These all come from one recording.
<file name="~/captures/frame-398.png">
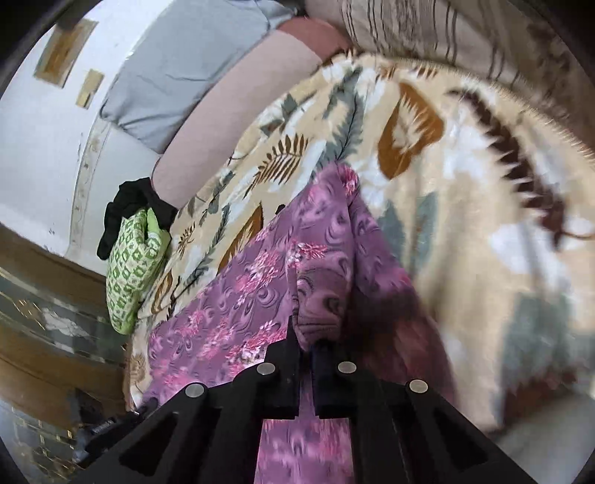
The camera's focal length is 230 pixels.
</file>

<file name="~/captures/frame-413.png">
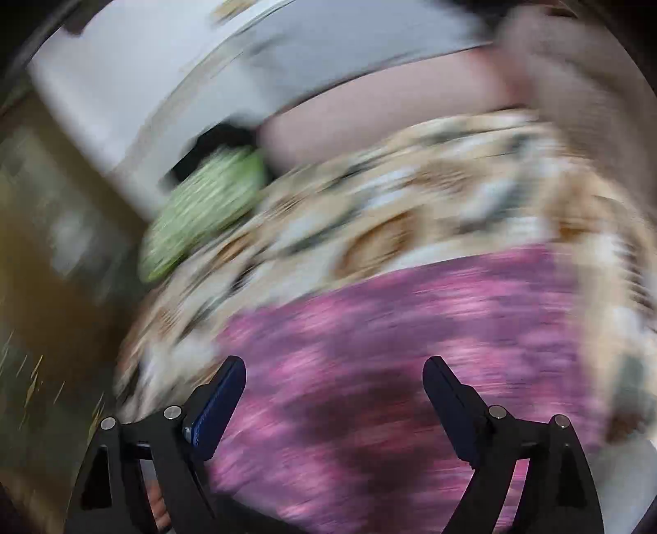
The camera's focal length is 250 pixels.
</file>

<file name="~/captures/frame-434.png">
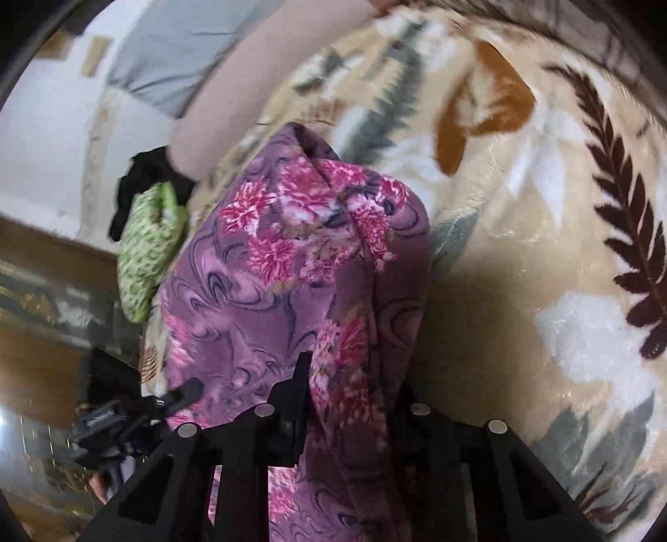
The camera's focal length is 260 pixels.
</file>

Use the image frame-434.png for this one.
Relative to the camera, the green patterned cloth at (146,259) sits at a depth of 58.3 cm.
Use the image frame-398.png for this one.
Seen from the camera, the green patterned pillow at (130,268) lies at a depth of 59.3 cm.
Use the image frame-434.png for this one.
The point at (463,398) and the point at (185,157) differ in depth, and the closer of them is the point at (463,398).
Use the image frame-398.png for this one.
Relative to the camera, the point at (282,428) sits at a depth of 17.7 cm.
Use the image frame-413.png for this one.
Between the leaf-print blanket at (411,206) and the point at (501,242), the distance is 16.5 cm.
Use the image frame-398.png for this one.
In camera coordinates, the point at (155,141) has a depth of 56.2 cm.
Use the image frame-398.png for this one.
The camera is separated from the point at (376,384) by 6.9 cm.
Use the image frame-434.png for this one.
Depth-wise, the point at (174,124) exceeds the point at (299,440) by 52.5 cm.
